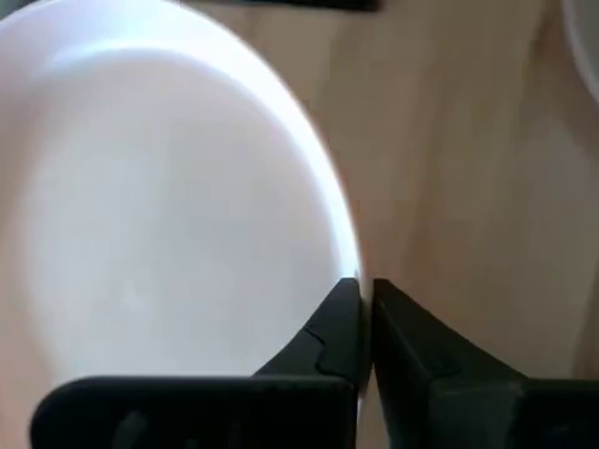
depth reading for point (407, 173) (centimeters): 18.2
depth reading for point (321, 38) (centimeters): 20.7
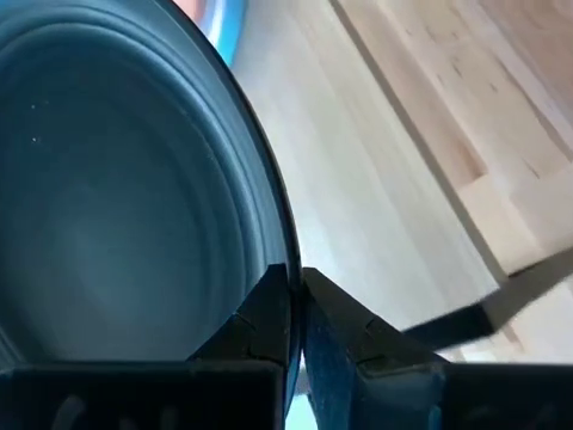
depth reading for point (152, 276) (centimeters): 14.0
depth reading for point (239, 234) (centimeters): 11.9
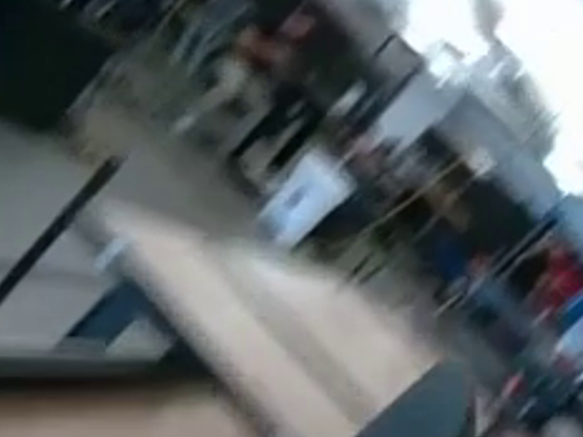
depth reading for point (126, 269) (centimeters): 42.9
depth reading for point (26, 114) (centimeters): 409.6
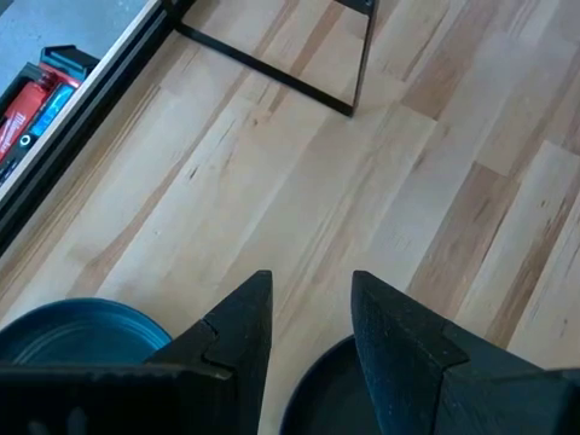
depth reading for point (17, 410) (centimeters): 3.4
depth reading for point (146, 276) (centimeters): 33.6
